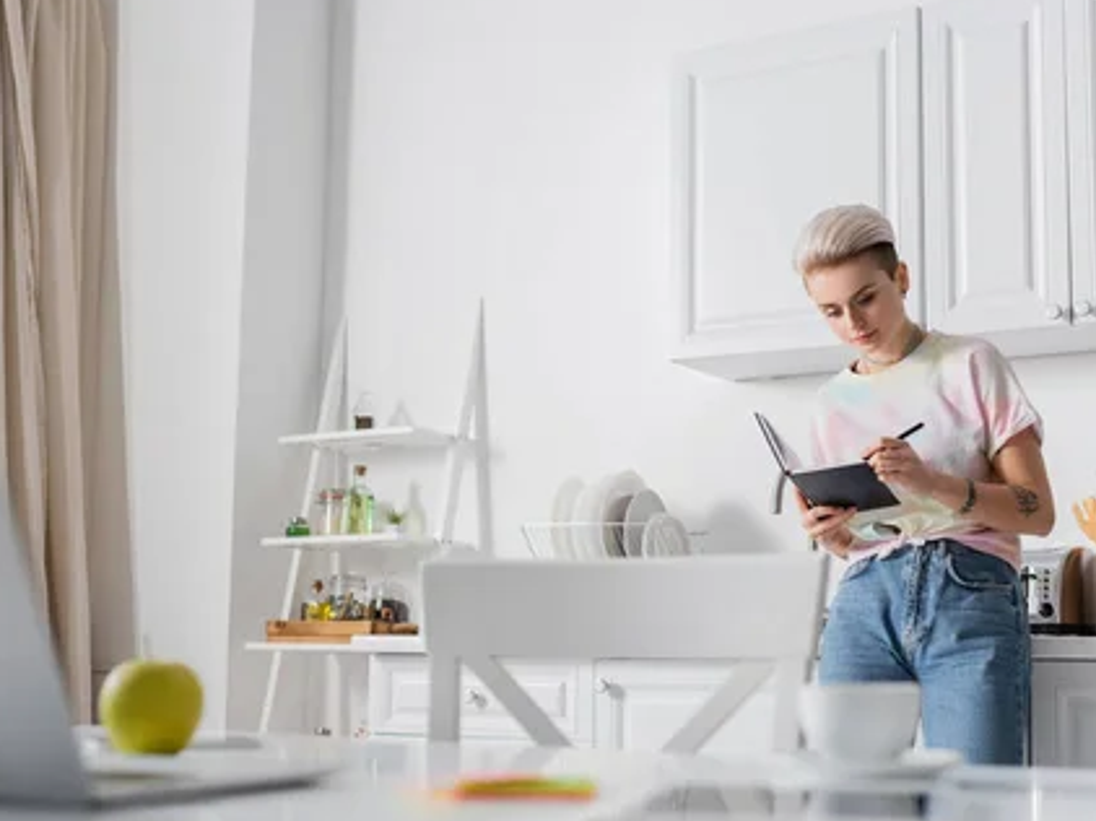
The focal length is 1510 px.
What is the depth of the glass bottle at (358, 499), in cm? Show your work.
Edges: (361, 464), (359, 535)
Actual size ~ 18.2 cm
Size in pixels = sqrt((361 - 359)**2 + (535 - 464)**2) = 71 px
Distance = focal length * actual size / size in pixels = 1510 * 18.2 / 71 = 387.1 cm
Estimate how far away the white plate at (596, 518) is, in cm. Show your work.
Edges: (597, 479), (599, 559)
Actual size ~ 18.5 cm
Size in pixels = sqrt((599 - 597)**2 + (559 - 479)**2) = 80 px
Distance = focal length * actual size / size in pixels = 1510 * 18.5 / 80 = 349.2 cm
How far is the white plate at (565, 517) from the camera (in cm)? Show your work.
Edges: (572, 475), (559, 558)
Actual size ~ 19.7 cm
Size in pixels = sqrt((572 - 559)**2 + (558 - 475)**2) = 84 px
Distance = focal length * actual size / size in pixels = 1510 * 19.7 / 84 = 354.1 cm
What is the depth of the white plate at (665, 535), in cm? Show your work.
Edges: (640, 542), (690, 542)
Actual size ~ 11.5 cm
Size in pixels = 690 - 640 = 50 px
Distance = focal length * actual size / size in pixels = 1510 * 11.5 / 50 = 347.3 cm
